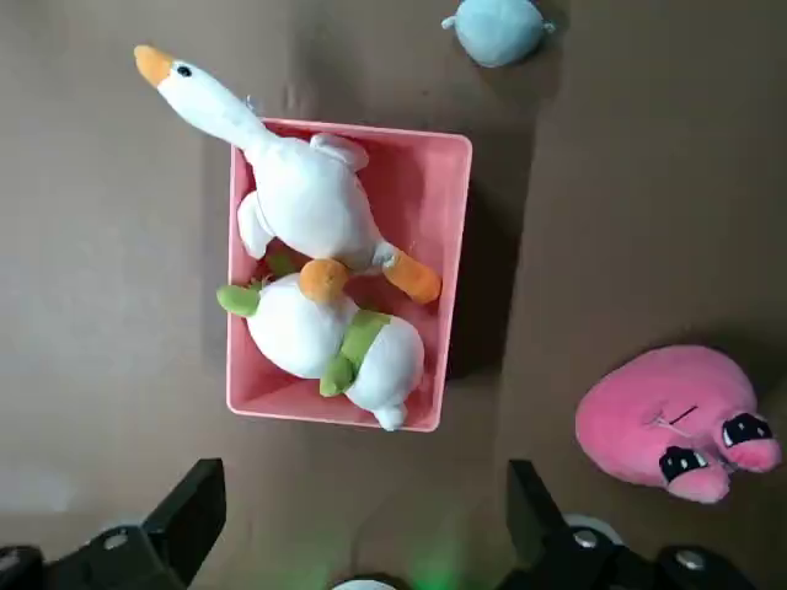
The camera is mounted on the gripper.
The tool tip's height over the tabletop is 18 in.
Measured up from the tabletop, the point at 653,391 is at 4 in.
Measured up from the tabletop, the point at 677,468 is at 7 in.
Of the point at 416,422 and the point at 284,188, the point at 416,422 is lower.
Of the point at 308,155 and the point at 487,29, the point at 308,155 is higher.
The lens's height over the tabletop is 23 in.
